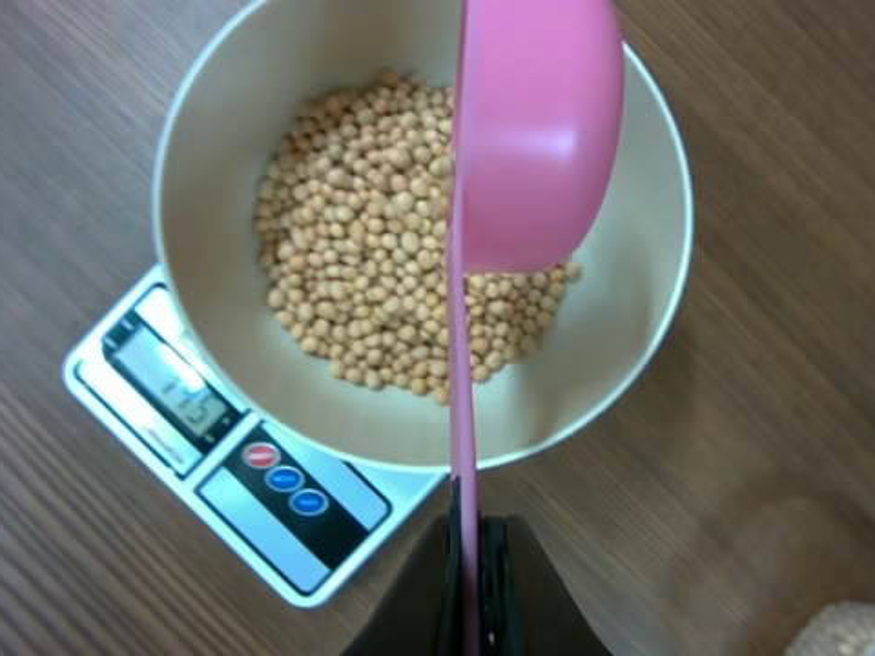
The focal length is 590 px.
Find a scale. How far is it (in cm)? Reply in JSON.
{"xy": [305, 511], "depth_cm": 25.0}
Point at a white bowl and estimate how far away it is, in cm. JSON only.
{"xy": [296, 46], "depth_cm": 20.5}
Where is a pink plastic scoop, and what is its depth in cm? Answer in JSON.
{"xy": [540, 75], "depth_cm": 10.3}
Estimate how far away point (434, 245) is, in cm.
22.2
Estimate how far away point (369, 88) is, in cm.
23.4
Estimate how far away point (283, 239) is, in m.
0.229
